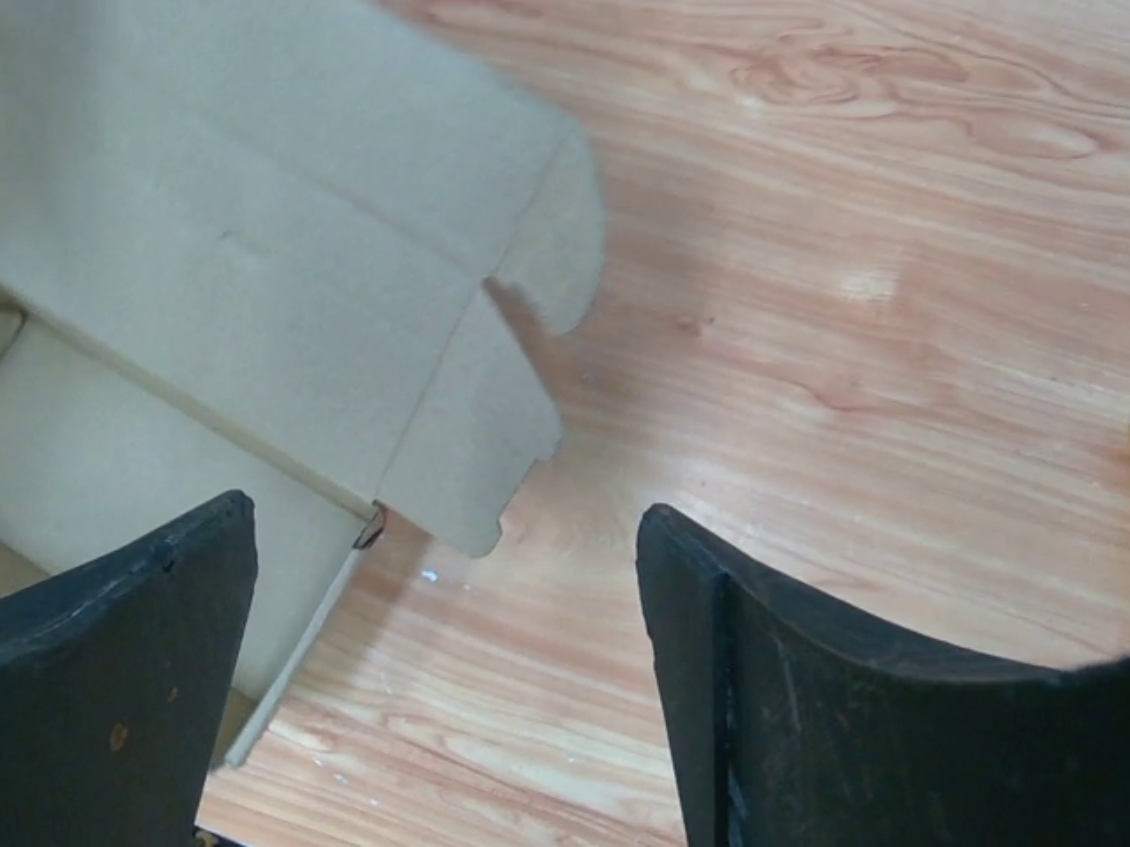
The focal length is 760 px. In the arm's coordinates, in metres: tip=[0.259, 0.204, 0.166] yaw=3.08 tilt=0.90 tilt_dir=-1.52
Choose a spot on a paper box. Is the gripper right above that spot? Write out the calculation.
Paper box: pixel (235, 184)
Where the gripper would land: (493, 484)
Gap right in the picture ≈ -0.076 m
Gap up in the picture ≈ 0.090 m
Picture right, in the arm's axes = (cos(yaw), sin(yaw)) = (cos(3.08), sin(3.08)) = (-0.998, 0.062)
Picture up, in the arm's axes = (-sin(yaw), cos(yaw)) = (-0.062, -0.998)
Move = gap right × picture right + gap up × picture up = -0.076 × (-0.998, 0.062) + 0.090 × (-0.062, -0.998) = (0.070, -0.095) m
Goal = tip + move = (0.259, 0.204) + (0.070, -0.095) = (0.329, 0.109) m
Distance to move = √(0.070² + (-0.095)²) = 0.118 m
Lined up (within 0.02 m)? 0.118 ≥ 0.02, so no
